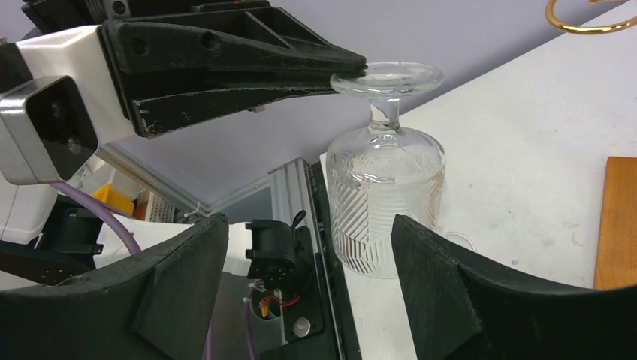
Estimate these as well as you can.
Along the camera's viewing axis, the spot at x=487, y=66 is 25.6 in out.
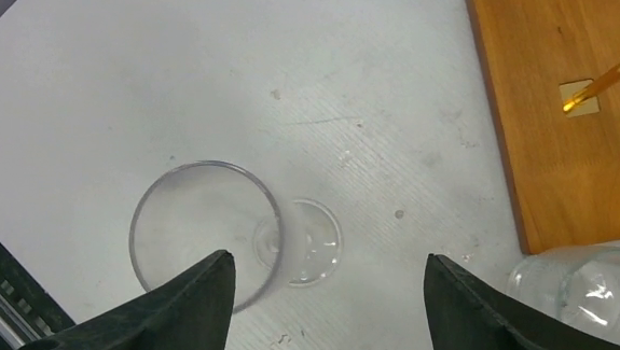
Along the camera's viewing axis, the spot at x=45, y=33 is 16.4 in out.
